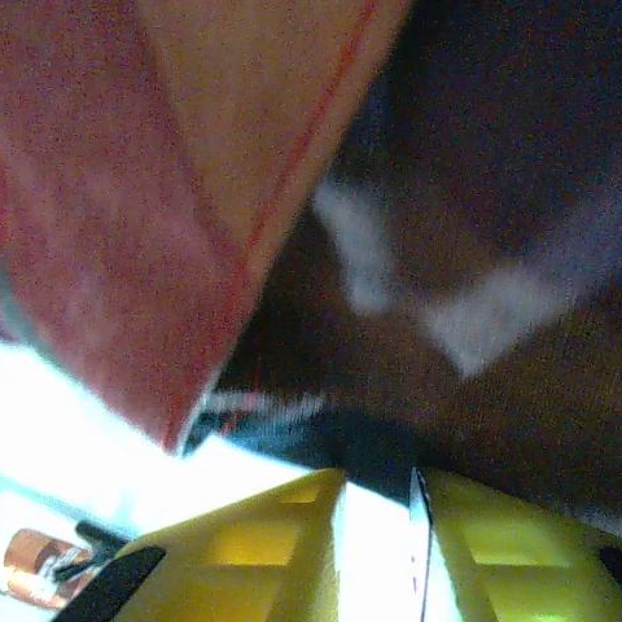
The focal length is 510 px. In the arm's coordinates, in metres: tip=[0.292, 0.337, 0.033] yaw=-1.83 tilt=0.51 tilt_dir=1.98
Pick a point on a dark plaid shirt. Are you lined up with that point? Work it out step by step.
Dark plaid shirt: at (468, 233)
Spot straight below the gripper: (390, 473)
Offset right in the image ≈ 0.006 m
Offset up in the image ≈ 0.050 m
Image right, in the arm's axes = (cos(yaw), sin(yaw)) = (cos(-1.83), sin(-1.83)) = (-0.256, -0.967)
Image up, in the arm's axes = (-sin(yaw), cos(yaw)) = (0.967, -0.256)
Move = offset right · image right + offset up · image up = 0.006 · (-0.256, -0.967) + 0.050 · (0.967, -0.256) = (0.047, -0.019) m
Goal = tip + move = (0.292, 0.337) + (0.047, -0.019) = (0.339, 0.318) m
Distance to move = √(0.047² + (-0.019)²) = 0.051 m
Lined up (within 0.02 m)? 0.051 ≥ 0.02, so no
